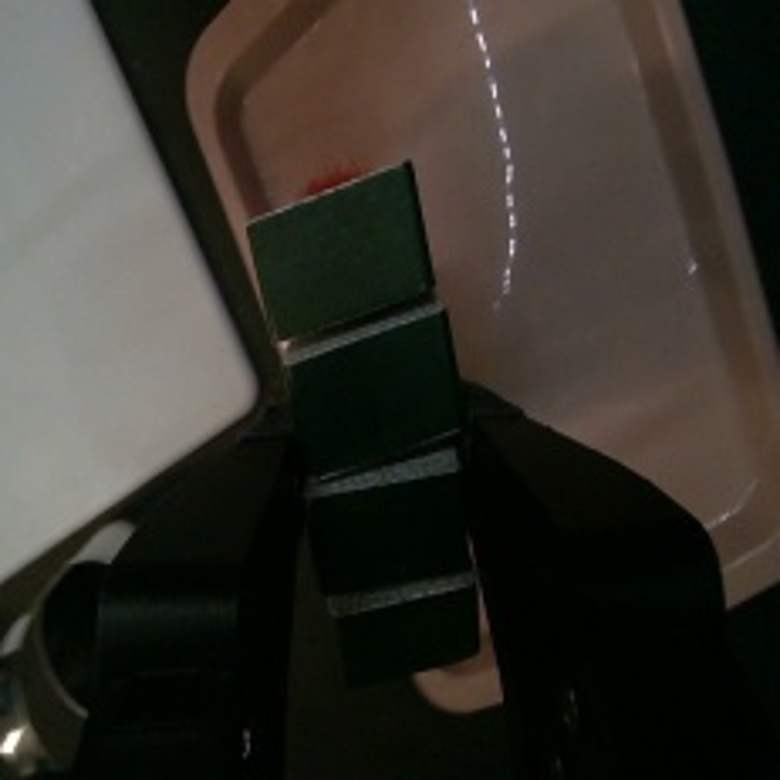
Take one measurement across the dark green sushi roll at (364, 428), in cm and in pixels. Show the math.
Real span ≈ 3.4 cm
Opposite edges: (299, 441), (462, 409)
Span in the image = sqrt((462 - 299)^2 + (441 - 409)^2) = 166 px
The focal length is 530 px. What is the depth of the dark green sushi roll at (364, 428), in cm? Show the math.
Distance from the camera = focal length * real span / span in the image = 530 * 3.4 / 166 = 10.9 cm
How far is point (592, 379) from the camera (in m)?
0.195
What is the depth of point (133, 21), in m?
0.197
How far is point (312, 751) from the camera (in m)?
0.238
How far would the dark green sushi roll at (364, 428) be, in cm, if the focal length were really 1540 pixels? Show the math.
Distance from the camera = focal length * real span / span in the image = 1540 * 3.4 / 166 = 31.5 cm
